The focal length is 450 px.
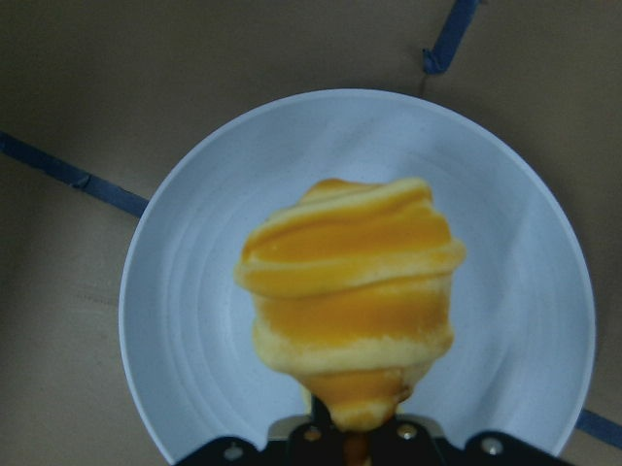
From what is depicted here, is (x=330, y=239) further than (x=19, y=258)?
No

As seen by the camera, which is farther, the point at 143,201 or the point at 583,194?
the point at 143,201

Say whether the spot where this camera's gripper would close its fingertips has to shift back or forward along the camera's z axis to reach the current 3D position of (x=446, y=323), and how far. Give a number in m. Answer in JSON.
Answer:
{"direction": "back", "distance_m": 0.032}

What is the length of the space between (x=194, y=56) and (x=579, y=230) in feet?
0.648

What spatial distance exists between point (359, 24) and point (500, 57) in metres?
0.066

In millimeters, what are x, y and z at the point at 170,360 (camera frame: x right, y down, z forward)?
(-68, 61, 216)

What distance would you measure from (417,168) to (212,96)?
10.5 centimetres

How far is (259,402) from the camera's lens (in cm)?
22.2

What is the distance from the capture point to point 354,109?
191 mm

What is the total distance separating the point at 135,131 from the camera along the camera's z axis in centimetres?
22.7

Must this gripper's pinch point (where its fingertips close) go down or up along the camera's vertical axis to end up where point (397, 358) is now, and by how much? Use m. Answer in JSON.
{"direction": "up", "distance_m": 0.025}

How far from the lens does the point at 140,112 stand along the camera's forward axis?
0.226m

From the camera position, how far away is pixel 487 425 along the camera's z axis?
0.673 feet

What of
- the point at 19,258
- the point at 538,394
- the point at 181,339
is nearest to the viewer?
the point at 538,394

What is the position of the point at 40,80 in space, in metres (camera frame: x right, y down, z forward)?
(-0.141, -0.079, 0.232)

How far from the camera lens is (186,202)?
0.678ft

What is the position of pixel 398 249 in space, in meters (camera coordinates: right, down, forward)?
(0.023, 0.005, 0.122)

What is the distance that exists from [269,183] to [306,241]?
95 millimetres

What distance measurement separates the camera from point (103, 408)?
238 millimetres

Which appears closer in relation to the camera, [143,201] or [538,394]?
[538,394]

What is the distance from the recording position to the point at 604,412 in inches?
8.07

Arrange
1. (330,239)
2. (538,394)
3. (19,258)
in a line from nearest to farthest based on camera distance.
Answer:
(330,239) < (538,394) < (19,258)

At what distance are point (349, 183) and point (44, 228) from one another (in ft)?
0.599

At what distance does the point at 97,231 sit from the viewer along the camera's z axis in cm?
23.3

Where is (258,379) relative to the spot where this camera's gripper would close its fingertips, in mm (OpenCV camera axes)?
(-39, 14, 61)

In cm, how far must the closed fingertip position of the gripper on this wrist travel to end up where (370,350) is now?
5.1

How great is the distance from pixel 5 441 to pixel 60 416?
0.038 meters
